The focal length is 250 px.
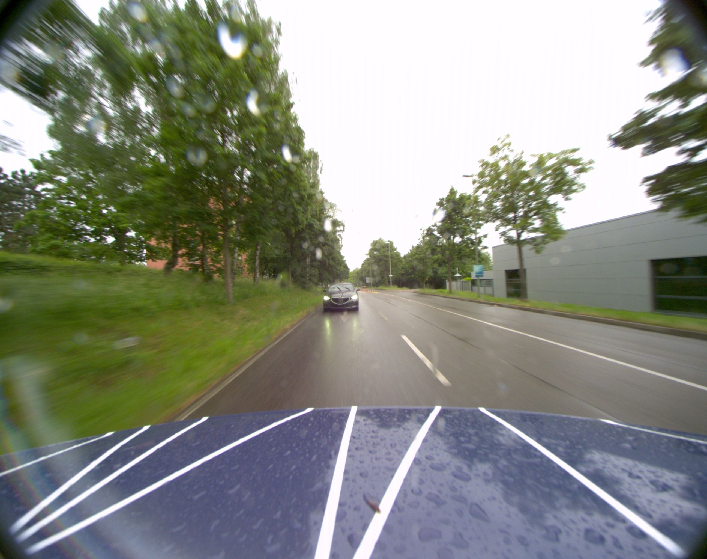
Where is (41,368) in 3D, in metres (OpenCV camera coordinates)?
(-5.11, 1.40, 4.05)

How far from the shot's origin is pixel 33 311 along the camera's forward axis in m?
4.86

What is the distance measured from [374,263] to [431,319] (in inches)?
1736

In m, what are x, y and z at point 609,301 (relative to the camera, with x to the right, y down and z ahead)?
(16.37, 1.21, 15.98)

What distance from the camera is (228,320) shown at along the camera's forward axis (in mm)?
9470

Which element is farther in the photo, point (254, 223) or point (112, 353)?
point (254, 223)

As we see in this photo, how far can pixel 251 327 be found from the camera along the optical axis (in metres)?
9.71

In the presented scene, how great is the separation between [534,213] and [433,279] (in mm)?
38708

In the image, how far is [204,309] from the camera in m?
9.41

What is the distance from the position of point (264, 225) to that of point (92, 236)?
25.3 m

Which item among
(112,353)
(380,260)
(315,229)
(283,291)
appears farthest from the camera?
(380,260)

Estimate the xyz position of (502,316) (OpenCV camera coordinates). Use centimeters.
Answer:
(638, 147, 1072)

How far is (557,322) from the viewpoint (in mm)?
9041

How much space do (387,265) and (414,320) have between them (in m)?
43.0

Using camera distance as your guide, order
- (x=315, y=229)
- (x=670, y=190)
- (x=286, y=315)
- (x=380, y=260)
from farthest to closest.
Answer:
(x=380, y=260) → (x=315, y=229) → (x=286, y=315) → (x=670, y=190)

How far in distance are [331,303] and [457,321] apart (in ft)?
19.4

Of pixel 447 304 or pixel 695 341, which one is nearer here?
pixel 695 341

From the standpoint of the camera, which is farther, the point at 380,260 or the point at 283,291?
the point at 380,260

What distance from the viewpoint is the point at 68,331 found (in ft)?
16.8

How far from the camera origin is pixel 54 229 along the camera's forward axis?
927 inches

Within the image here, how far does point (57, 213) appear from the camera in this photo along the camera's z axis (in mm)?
22429

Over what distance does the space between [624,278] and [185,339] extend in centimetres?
2258

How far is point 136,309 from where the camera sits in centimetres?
671
